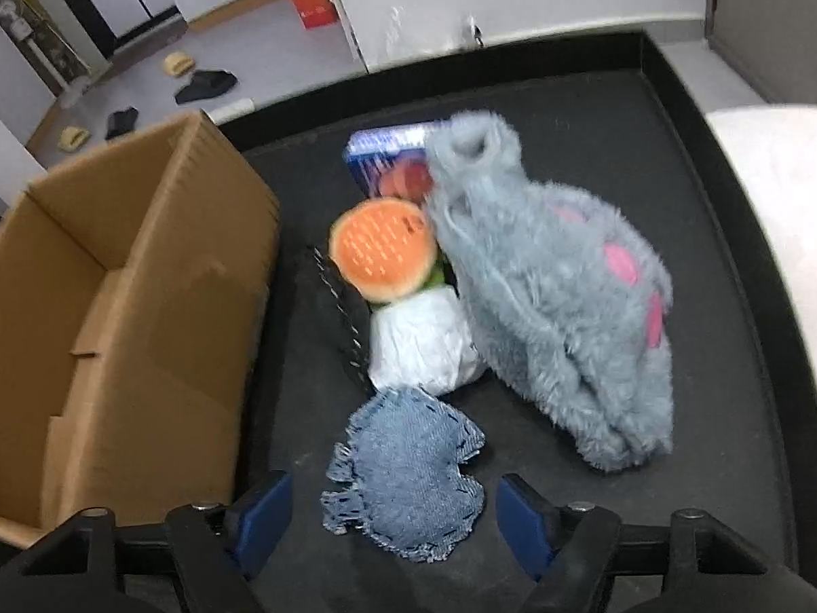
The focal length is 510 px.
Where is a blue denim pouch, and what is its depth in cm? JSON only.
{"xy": [408, 483], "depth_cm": 16.8}
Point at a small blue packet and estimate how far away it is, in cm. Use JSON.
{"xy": [387, 157], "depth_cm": 20.9}
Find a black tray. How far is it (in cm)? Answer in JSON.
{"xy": [740, 239], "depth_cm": 17.8}
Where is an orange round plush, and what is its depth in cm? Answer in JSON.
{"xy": [384, 249], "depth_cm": 20.9}
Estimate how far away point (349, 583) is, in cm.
17.8
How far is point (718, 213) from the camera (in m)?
0.196
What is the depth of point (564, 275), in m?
0.136
